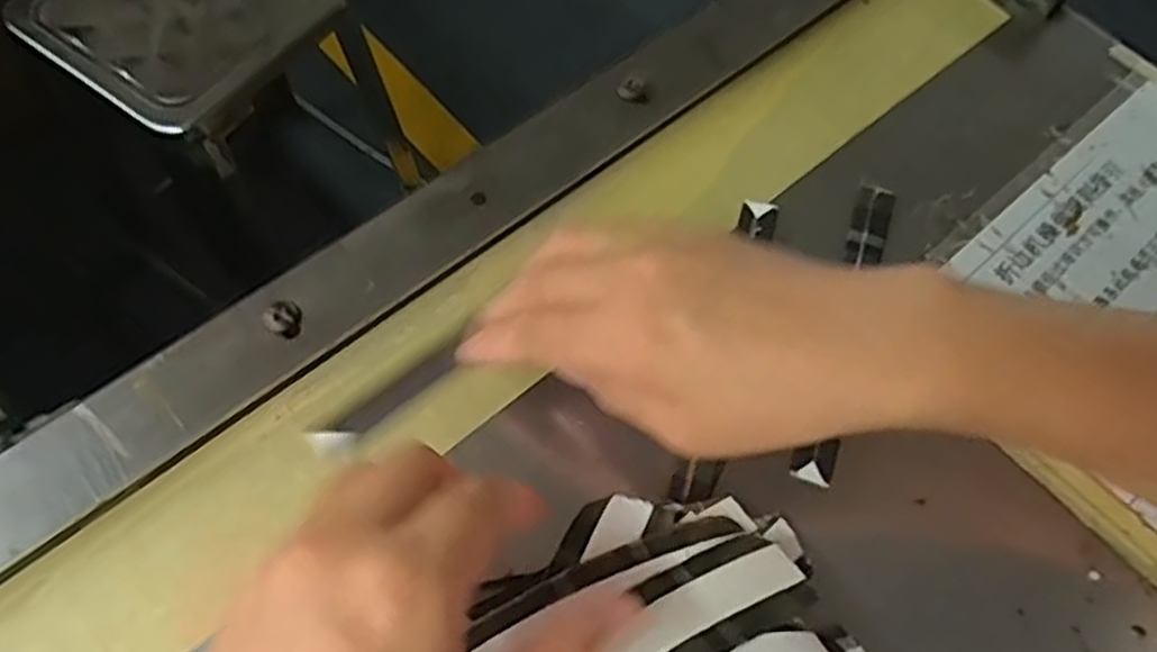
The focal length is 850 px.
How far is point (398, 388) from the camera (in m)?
0.328
